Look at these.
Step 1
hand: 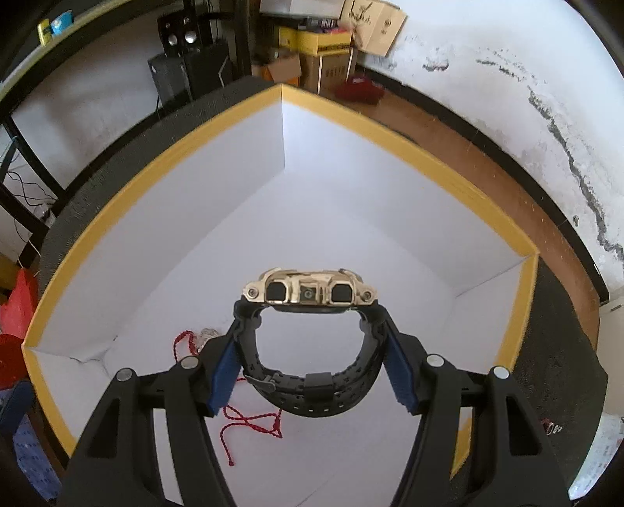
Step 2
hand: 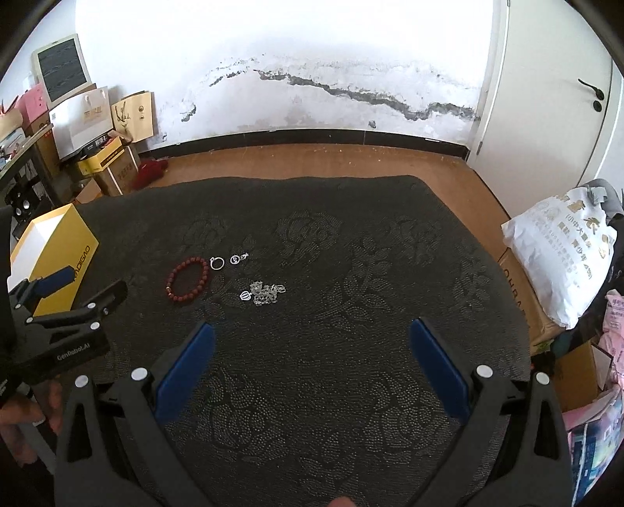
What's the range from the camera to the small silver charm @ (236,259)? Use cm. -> 30.5cm
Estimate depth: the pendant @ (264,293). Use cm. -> 27.1cm
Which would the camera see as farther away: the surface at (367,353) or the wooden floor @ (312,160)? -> the wooden floor @ (312,160)
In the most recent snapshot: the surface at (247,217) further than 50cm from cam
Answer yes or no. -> no
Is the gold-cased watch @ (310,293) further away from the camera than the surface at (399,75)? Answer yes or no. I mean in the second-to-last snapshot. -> no
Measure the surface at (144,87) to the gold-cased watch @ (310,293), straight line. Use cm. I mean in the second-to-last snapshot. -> 127.3cm
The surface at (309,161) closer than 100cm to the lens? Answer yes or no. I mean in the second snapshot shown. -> no
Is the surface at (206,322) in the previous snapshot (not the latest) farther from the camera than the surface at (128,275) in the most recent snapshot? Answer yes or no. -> no
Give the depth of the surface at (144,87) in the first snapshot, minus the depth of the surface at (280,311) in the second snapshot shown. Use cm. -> 43.1cm
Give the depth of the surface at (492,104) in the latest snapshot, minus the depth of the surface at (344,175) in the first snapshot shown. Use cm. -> 75.7cm
